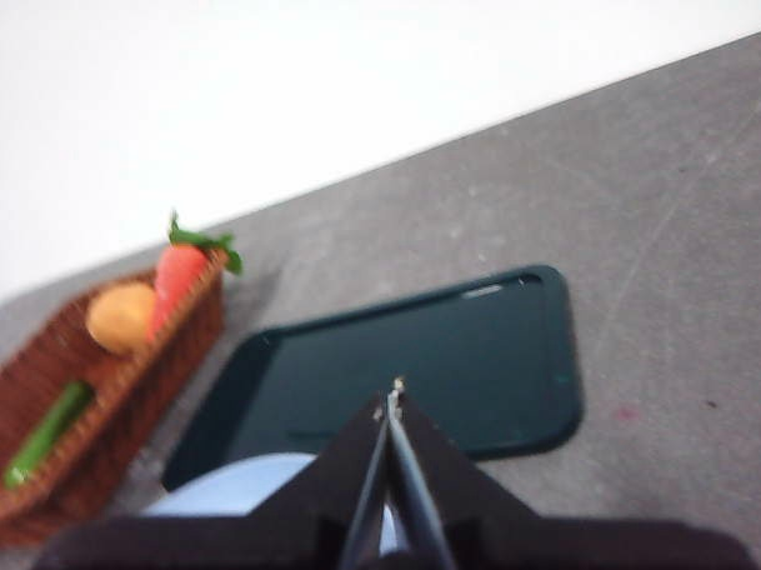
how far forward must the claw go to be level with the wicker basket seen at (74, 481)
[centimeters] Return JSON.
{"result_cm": 15.6}
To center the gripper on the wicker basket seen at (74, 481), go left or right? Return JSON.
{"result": "left"}
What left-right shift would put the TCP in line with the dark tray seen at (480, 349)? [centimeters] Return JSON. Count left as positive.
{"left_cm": -5.8}
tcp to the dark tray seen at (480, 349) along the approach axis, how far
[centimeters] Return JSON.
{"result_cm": 20.3}
